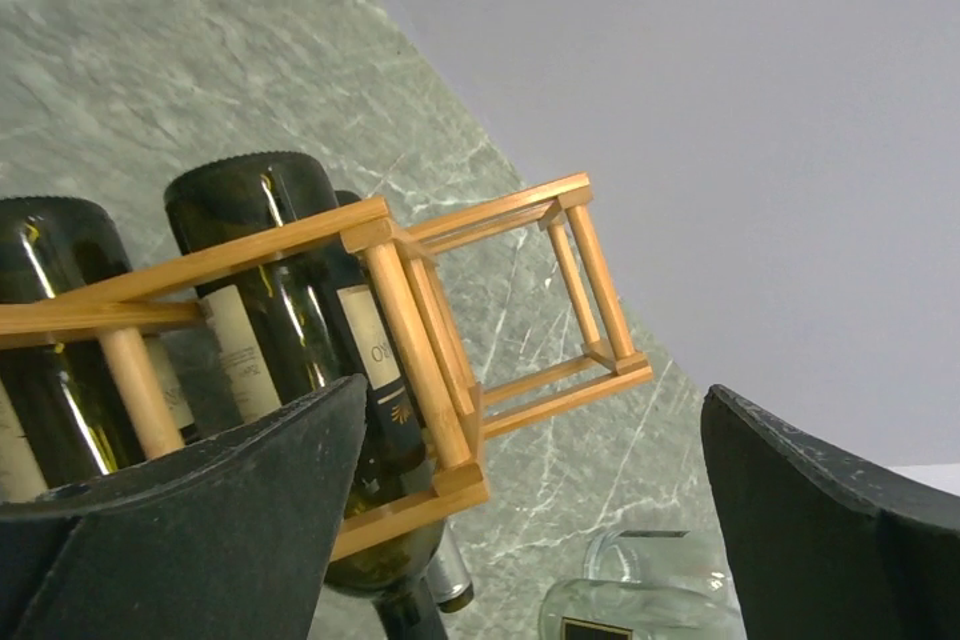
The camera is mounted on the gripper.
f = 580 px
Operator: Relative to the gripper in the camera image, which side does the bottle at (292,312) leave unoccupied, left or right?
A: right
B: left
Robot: A
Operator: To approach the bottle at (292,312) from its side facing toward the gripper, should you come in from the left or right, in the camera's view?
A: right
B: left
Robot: A
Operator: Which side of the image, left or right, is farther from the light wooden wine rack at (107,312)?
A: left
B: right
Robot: B
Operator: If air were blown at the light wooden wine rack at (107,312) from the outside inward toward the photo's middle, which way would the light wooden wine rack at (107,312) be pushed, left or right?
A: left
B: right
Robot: B
